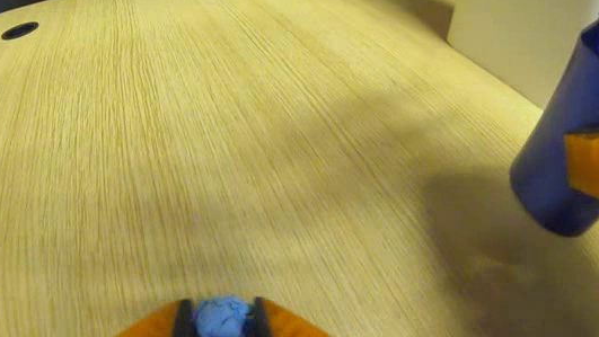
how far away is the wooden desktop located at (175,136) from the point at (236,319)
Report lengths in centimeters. It's about 14.6 cm.
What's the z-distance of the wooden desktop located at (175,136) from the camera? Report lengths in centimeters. 22.5 cm, roughly.
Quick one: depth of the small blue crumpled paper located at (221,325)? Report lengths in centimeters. The small blue crumpled paper located at (221,325) sits about 12.1 cm away.
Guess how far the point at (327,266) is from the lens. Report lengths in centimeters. It's roughly 17.3 cm from the lens.
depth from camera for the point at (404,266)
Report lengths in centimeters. Depth: 17.7 cm.
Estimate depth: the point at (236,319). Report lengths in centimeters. About 12.6 cm.
